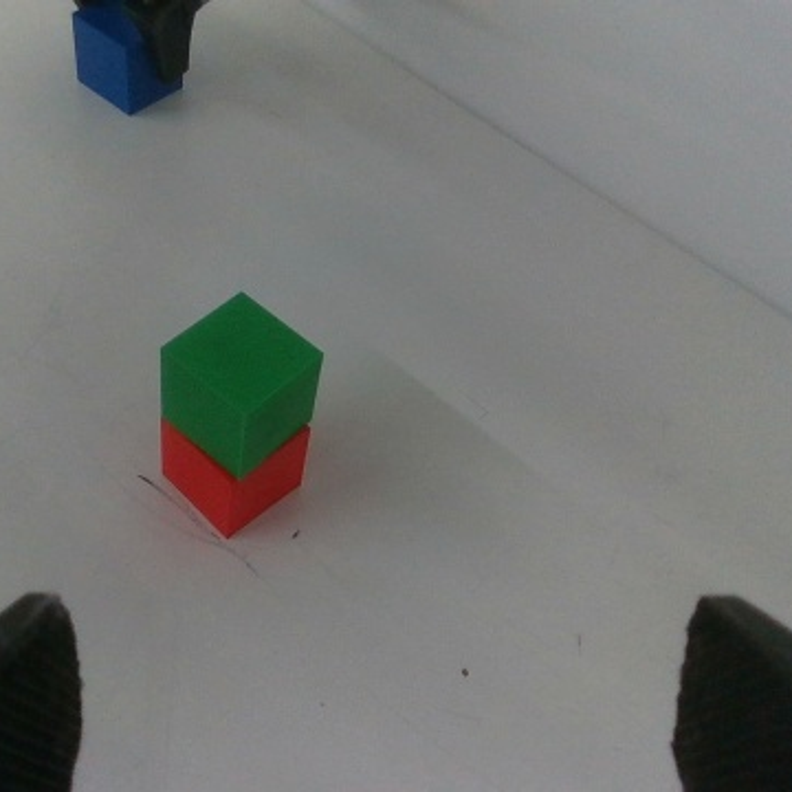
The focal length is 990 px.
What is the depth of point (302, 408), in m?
0.445
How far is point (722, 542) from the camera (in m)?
0.518
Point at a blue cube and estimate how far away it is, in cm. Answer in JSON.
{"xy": [108, 47], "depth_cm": 63.2}
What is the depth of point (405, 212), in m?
0.647
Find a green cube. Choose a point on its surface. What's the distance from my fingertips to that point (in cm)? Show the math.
Where the fingertips would meet: pixel (378, 669), depth ≈ 11.9 cm
Green cube: pixel (240, 366), depth ≈ 42.0 cm
Ahead = object depth - fingertip depth = 42.0 - 11.9 = 30.1 cm
Right of the fingertips ≈ -4.0 cm
Down from the fingertips ≈ -4.7 cm
Straight-line distance = √(ahead² + right² + down²) = √(30.1² + (-4.0)² + (-4.7)²) = 30.7 cm
